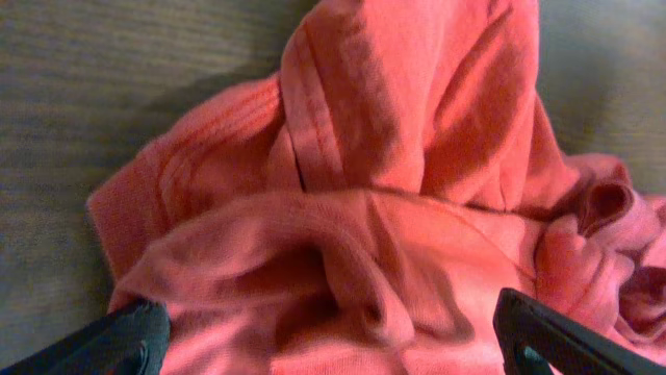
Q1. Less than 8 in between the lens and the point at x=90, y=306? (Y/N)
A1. Y.

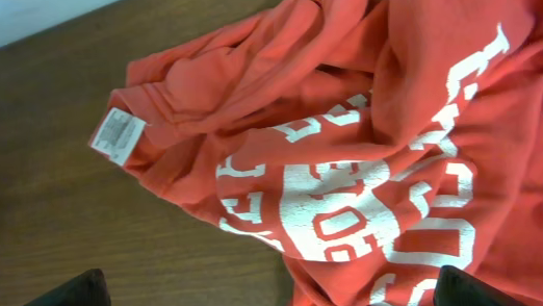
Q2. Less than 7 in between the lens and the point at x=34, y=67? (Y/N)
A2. N.

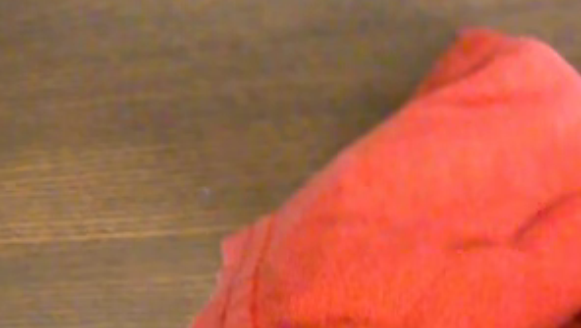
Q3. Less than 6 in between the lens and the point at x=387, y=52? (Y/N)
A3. N.

